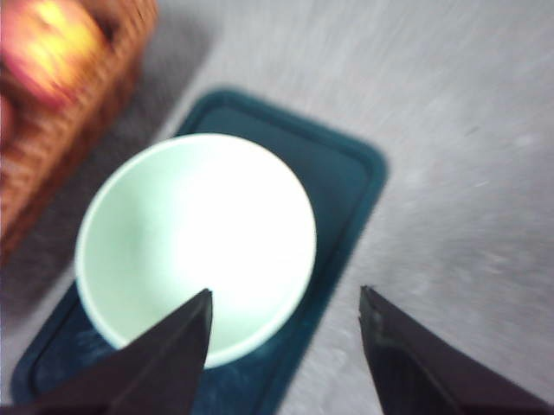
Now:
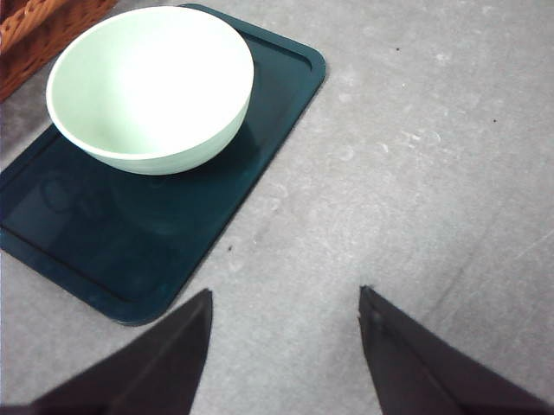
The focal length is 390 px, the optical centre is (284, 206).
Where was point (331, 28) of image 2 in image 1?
[390, 105]
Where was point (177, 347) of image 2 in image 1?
on the gripper
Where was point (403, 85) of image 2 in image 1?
[484, 182]
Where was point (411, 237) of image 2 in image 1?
hidden
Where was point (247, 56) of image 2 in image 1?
[305, 209]
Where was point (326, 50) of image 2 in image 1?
[386, 137]
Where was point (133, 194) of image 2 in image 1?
hidden
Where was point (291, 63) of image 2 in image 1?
[346, 161]
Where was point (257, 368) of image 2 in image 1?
out of view
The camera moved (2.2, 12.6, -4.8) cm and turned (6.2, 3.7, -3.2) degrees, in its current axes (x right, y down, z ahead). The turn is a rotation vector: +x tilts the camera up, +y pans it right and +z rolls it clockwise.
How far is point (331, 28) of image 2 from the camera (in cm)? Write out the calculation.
In image 1: (390, 105)
Lens distortion: small
Corrected for the turn = (390, 105) rotated by (-6.2, -3.7, 3.2) degrees = (366, 155)
Disparity in y = 155 - 28 = 127 px
Pixels from centre = 155 - 206 = -51 px
Depth = (focal length * move down - pixels from centre * move ahead) / disparity = (390 * 12.6 - (-51) * (-4.8)) / 127 = (4914 - 244.8) / 127 = 4669.2 / 127 = 36.8 cm
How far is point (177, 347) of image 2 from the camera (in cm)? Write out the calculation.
In image 1: it moves with the camera, so can't triangulate
Estimated depth: about 9.1 cm
